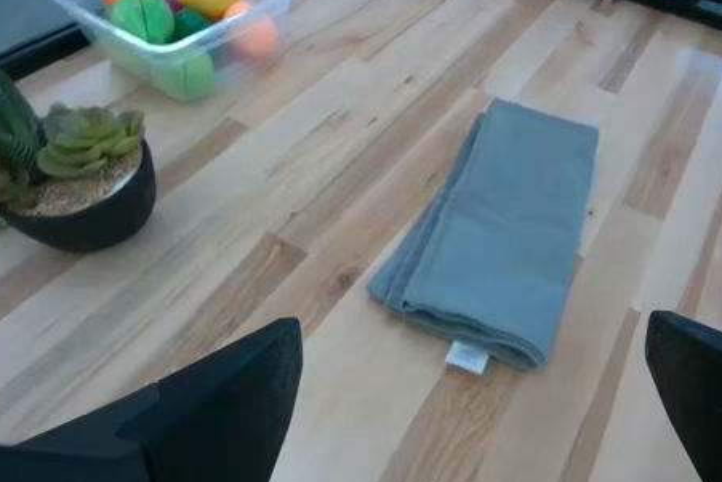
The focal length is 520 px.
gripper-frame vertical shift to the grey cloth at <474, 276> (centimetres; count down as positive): 9
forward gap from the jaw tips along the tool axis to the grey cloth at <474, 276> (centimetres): 23
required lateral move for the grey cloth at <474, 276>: right
